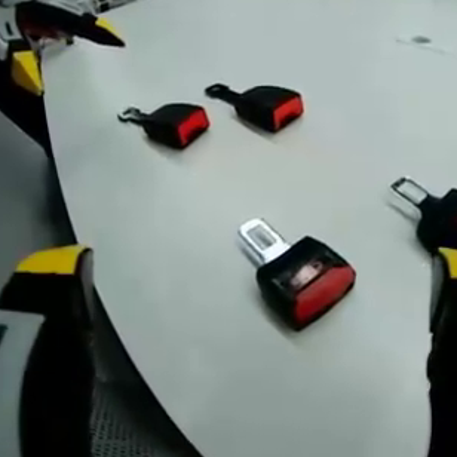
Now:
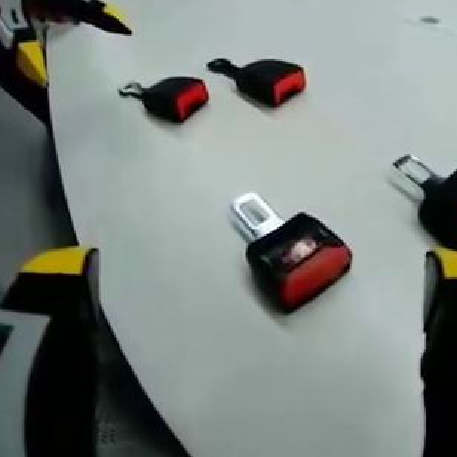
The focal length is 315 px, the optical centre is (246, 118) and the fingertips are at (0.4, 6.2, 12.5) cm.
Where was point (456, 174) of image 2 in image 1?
[450, 193]
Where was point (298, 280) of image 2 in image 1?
[307, 300]
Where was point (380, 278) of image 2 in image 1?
[383, 294]
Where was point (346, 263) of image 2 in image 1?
[350, 282]
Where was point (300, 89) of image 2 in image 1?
[298, 115]
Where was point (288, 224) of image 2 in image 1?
[294, 248]
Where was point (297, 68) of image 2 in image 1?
[295, 95]
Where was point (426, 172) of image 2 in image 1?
[422, 193]
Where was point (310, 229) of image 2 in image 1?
[316, 251]
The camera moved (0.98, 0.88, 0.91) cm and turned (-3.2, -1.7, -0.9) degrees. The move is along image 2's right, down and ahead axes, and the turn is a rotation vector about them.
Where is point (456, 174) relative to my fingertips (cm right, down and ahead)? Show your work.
Match in image 1: (450, 193)
Lens distortion: too large to triangulate
Depth ≈ 18.1 cm
Right of the camera ≈ 14.5 cm
Down from the camera ≈ 3.9 cm
From the fingertips = (right, down, depth) - fingertips = (14.5, 3.9, 18.1) - (0.4, 6.2, 12.5) = (14.1, -2.3, 5.6) cm
Between the fingers? no
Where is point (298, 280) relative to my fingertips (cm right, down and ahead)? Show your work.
Match in image 1: (307, 300)
Lens distortion: too large to triangulate
Depth ≈ 14.8 cm
Right of the camera ≈ 2.7 cm
Down from the camera ≈ 8.5 cm
From the fingertips = (right, down, depth) - fingertips = (2.7, 8.5, 14.8) - (0.4, 6.2, 12.5) = (2.3, 2.3, 2.3) cm
Between the fingers? no
